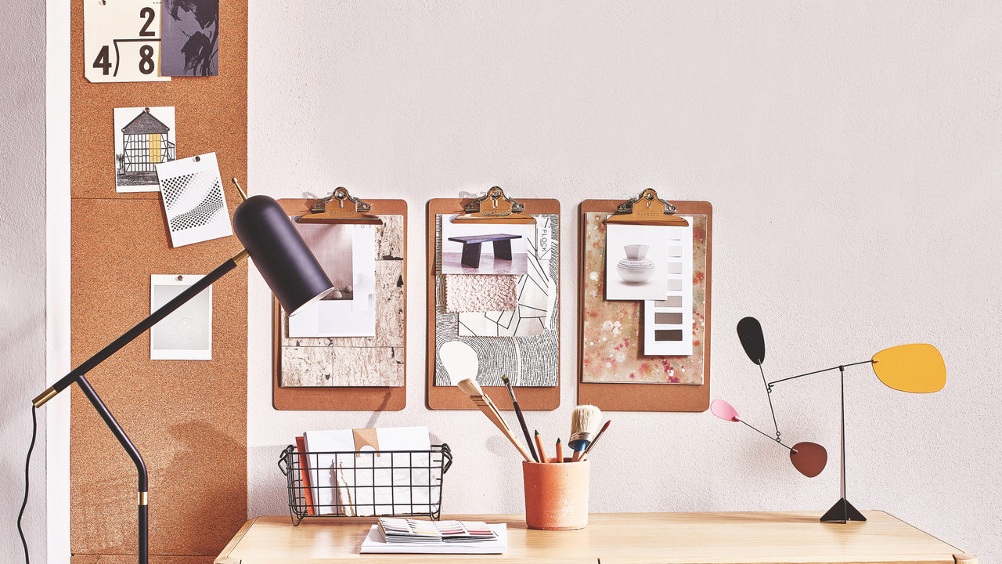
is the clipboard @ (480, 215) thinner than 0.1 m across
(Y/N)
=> N
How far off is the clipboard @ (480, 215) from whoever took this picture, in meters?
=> 1.34 m
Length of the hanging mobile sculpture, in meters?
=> 0.38 m
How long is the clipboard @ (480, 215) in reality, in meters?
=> 0.37 m
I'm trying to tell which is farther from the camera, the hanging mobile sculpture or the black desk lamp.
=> The hanging mobile sculpture
